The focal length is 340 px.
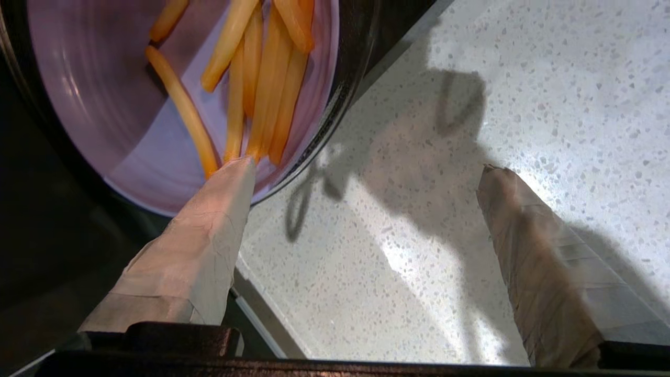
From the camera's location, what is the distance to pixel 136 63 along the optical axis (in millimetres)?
228

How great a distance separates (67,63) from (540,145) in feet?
1.030

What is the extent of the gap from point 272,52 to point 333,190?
12.8 centimetres

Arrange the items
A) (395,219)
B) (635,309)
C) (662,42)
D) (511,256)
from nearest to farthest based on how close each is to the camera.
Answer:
(635,309)
(511,256)
(662,42)
(395,219)

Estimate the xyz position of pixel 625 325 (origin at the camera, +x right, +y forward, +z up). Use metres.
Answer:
(0.058, 0.065, -0.027)

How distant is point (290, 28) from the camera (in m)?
0.161

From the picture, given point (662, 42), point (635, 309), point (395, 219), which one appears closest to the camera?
point (635, 309)

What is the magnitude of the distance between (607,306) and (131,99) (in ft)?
0.887

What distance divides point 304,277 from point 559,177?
0.213 metres

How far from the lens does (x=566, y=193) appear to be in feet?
0.701

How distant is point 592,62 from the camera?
0.191m

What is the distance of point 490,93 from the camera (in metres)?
0.216

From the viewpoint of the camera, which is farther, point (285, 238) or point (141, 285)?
point (285, 238)

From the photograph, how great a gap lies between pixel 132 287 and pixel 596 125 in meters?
0.245

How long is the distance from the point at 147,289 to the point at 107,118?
0.208 m

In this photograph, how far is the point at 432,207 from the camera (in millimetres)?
247

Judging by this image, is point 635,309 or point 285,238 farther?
point 285,238

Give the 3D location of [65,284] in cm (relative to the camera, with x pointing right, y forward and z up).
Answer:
(-18.5, 22.8, -6.6)

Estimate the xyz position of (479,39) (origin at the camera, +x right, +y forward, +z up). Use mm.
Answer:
(91, 210, 95)

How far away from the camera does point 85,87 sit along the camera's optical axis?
224 mm

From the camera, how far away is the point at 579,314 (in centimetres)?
6.9

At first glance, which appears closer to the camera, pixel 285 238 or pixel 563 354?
pixel 563 354

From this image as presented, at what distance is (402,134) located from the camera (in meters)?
0.244
